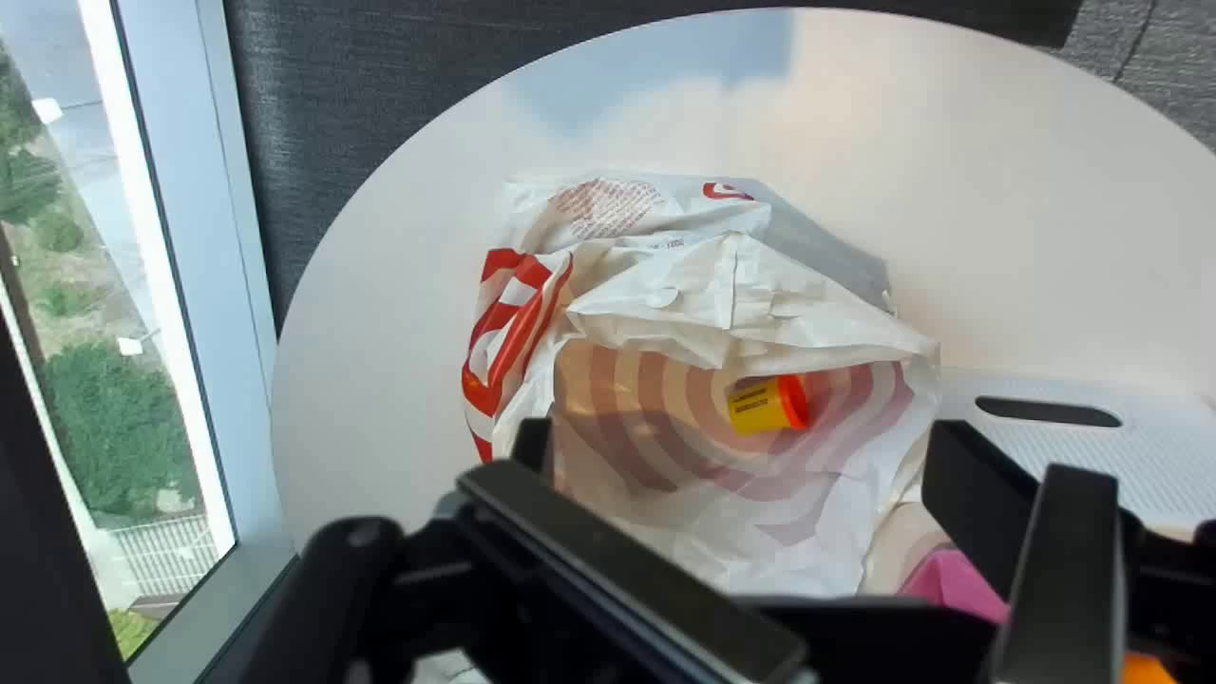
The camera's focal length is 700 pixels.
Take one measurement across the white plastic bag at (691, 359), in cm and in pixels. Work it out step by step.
Real span ≈ 34.8 cm
Edge pixels: (492, 250), (897, 473)
Apparent span = √((897 − 492)² + (473 − 250)²) = 462 px
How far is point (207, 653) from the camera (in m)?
1.64
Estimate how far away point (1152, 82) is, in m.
1.10
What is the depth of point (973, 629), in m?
0.09
